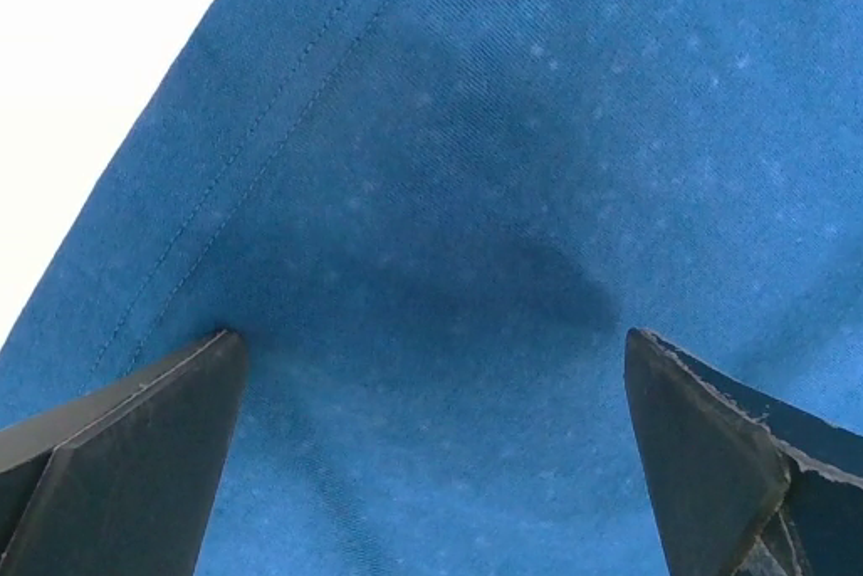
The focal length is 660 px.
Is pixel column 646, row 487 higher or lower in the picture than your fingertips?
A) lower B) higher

A

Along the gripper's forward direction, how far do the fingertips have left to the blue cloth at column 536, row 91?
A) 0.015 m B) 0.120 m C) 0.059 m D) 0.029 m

D

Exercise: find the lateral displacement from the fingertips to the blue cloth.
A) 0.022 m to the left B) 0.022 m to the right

B

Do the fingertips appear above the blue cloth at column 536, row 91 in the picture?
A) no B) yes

A

